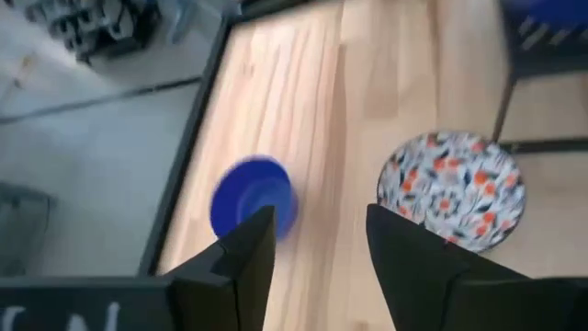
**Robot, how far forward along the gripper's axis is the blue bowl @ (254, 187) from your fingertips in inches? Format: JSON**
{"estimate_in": 11.6}

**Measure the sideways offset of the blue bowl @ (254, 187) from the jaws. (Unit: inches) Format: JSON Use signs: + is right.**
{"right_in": -2.8}

